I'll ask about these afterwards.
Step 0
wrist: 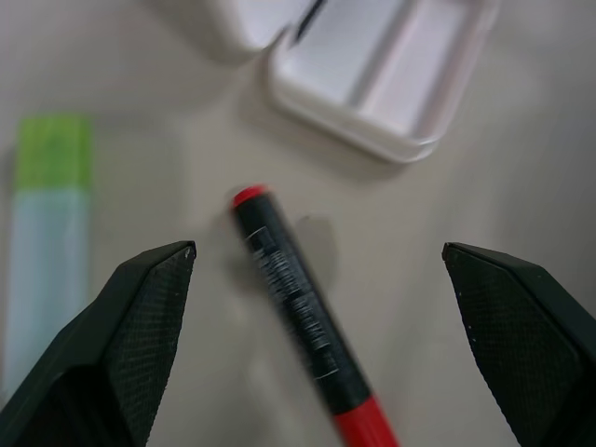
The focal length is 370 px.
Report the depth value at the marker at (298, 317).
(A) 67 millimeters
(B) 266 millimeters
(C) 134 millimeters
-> C
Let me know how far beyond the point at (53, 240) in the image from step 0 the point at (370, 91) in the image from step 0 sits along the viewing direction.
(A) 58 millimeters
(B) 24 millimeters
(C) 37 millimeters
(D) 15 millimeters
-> C
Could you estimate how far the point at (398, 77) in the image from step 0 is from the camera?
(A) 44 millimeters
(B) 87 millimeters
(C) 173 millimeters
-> C
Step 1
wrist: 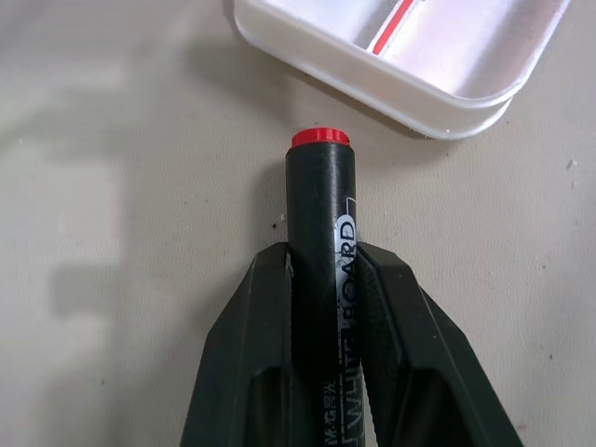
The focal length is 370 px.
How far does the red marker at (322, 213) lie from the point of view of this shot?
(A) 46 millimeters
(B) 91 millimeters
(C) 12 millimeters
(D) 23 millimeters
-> B
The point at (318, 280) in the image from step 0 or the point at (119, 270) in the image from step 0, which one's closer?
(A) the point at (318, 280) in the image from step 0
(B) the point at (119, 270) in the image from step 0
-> B
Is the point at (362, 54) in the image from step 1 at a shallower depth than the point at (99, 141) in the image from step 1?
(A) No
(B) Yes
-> B
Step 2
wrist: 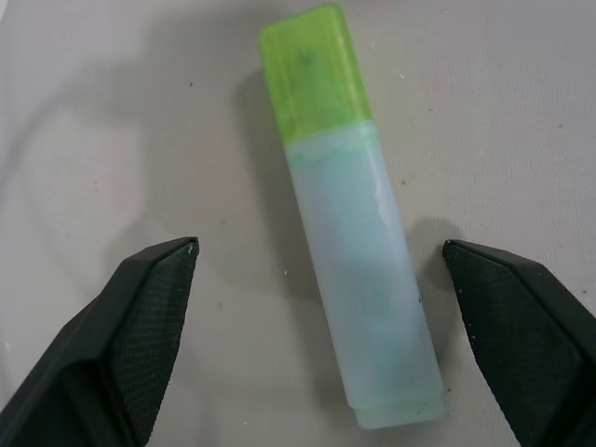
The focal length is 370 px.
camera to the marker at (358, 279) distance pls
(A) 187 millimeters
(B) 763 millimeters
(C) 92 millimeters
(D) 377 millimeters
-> C
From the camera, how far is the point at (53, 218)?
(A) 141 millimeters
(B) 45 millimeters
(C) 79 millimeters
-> A
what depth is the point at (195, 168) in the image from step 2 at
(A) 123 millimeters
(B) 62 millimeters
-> A
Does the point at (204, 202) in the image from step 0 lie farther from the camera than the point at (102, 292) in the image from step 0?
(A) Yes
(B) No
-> A
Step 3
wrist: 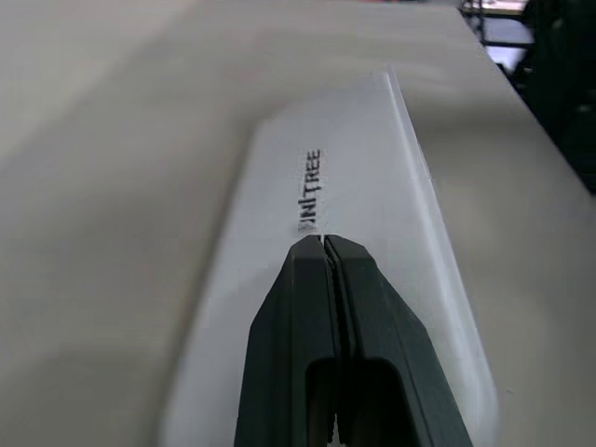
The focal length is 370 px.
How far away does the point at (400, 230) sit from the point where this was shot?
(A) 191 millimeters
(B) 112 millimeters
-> B
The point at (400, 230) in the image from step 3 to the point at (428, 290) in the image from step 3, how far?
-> 23 millimeters
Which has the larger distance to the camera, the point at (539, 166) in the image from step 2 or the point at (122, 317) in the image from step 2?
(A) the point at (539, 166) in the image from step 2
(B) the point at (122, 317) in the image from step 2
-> A
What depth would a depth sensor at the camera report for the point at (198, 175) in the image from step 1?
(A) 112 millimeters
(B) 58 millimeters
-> A
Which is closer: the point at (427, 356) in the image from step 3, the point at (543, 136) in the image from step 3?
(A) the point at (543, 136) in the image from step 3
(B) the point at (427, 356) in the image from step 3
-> B
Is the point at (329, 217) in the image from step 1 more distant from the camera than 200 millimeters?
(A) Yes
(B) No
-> B
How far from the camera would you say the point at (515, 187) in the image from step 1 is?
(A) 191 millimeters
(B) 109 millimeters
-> B
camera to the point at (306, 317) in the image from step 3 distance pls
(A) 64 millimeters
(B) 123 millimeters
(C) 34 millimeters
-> A
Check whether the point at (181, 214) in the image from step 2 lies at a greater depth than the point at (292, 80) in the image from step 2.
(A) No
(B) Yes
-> B
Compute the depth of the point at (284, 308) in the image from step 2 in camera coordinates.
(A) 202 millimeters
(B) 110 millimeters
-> B
